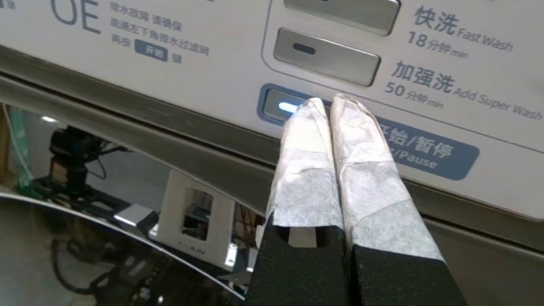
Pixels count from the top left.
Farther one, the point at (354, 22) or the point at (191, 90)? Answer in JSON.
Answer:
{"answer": "point at (191, 90)"}
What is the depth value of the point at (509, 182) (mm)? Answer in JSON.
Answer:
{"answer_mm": 124}
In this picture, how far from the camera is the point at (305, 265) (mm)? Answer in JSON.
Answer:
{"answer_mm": 78}
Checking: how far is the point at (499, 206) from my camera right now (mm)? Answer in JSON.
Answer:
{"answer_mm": 129}
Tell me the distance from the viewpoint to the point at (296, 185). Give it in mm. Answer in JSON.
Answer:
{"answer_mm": 93}
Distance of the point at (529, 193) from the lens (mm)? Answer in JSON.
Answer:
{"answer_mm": 124}
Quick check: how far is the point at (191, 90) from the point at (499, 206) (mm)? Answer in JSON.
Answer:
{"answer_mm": 100}
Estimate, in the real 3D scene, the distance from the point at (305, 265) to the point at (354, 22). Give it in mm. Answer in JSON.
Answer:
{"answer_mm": 63}
